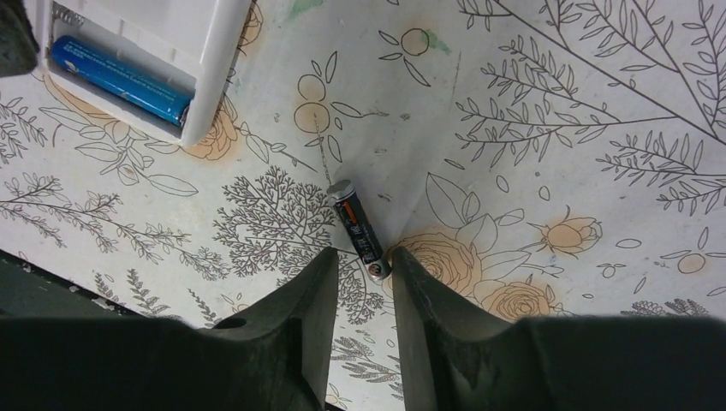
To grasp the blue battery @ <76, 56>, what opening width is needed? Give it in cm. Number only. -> 1.1
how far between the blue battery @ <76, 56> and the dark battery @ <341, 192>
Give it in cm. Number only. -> 9.4
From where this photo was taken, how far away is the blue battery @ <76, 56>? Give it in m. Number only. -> 0.115
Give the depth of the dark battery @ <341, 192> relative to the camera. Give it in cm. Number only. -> 13.6
